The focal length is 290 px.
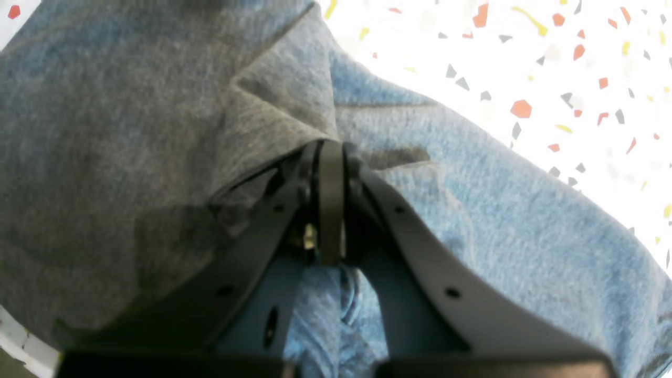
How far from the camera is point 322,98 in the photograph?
5.18 inches

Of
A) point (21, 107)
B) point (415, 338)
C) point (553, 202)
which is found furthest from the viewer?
point (553, 202)

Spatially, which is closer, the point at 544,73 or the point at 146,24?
the point at 146,24

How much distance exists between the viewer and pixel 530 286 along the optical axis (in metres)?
0.161

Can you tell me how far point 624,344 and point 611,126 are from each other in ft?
0.444

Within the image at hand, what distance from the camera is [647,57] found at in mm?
190

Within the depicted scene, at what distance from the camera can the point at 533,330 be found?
5.0 cm

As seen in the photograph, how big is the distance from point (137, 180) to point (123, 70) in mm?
52

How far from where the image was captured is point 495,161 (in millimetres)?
155

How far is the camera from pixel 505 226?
160 millimetres

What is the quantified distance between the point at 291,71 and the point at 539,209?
0.503ft

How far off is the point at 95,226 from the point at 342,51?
14.0 cm

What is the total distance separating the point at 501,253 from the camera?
0.159m

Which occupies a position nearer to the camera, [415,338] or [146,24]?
[415,338]

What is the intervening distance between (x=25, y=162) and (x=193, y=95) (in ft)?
0.251

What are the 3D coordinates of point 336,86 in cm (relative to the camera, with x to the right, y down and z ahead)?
(0.0, -5.2, 14.5)

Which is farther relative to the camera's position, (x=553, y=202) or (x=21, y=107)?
(x=553, y=202)

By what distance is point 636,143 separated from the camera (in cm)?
19.1

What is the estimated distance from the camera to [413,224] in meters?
0.078

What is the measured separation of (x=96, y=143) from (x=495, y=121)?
210mm

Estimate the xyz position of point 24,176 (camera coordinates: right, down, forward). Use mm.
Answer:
(-136, -6, 123)

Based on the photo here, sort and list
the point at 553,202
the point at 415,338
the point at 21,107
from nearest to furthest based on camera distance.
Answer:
the point at 415,338 < the point at 21,107 < the point at 553,202

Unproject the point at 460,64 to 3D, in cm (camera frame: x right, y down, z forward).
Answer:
(7.4, -7.4, 17.0)
